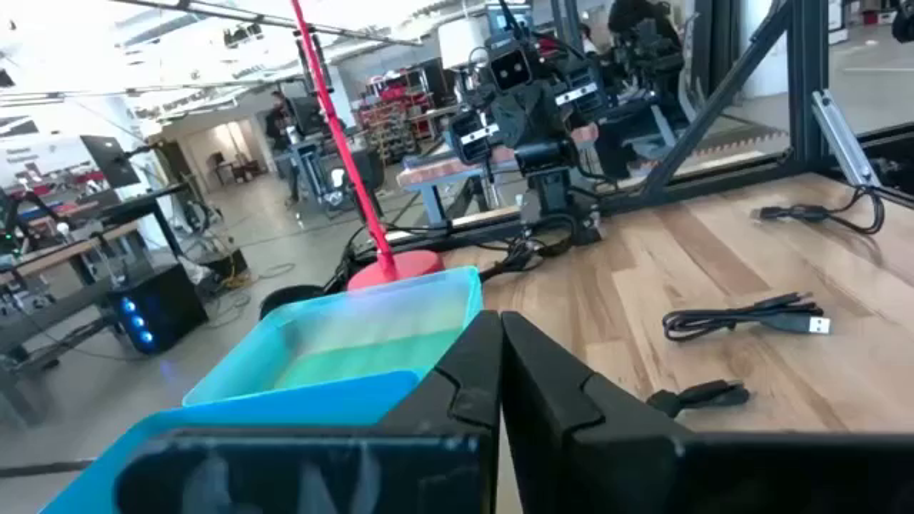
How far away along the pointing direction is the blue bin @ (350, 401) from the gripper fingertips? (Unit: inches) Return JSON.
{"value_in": 7.6}
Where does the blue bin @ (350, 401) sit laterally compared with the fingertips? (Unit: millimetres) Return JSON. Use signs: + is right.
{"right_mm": -93}
